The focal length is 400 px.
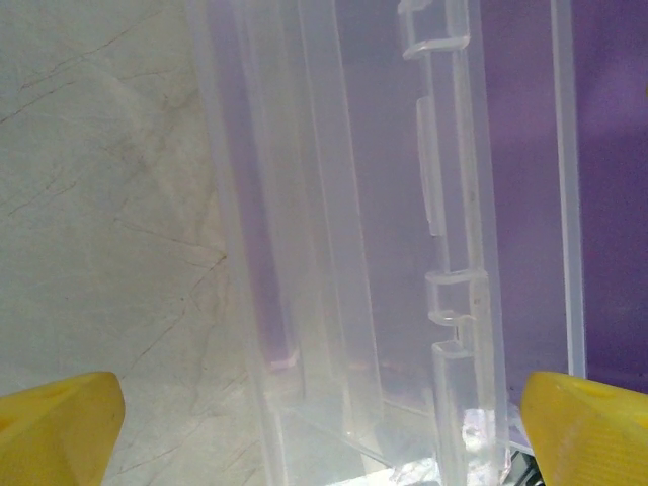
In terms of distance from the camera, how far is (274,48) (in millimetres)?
223

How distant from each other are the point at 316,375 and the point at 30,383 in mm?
150

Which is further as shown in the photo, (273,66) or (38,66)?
(273,66)

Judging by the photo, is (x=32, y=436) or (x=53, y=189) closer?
(x=32, y=436)

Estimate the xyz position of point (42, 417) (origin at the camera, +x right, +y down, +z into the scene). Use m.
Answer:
(-0.051, 0.032, 0.072)

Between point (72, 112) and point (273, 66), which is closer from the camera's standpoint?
point (72, 112)

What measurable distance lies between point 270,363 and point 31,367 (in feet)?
0.389

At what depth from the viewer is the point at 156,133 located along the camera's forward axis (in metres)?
0.198

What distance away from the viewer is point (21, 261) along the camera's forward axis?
0.576ft

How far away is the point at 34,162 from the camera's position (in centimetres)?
17.5

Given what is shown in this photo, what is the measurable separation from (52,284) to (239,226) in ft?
0.305

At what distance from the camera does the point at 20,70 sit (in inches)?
6.72

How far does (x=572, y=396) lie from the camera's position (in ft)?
0.249

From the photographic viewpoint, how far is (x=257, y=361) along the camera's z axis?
0.763 ft

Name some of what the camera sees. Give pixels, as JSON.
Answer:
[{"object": "clear lid", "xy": [385, 201]}]

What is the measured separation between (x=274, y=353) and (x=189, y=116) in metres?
0.141

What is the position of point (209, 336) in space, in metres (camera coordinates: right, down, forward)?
(-0.060, 0.051, 0.218)

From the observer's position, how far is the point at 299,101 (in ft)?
0.759
